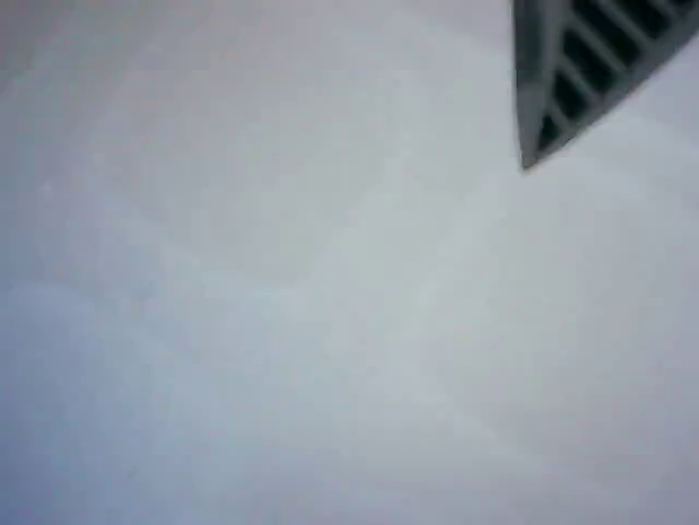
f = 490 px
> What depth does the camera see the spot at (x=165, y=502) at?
222 mm
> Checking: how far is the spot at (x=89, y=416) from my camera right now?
215 mm
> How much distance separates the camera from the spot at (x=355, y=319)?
205 mm
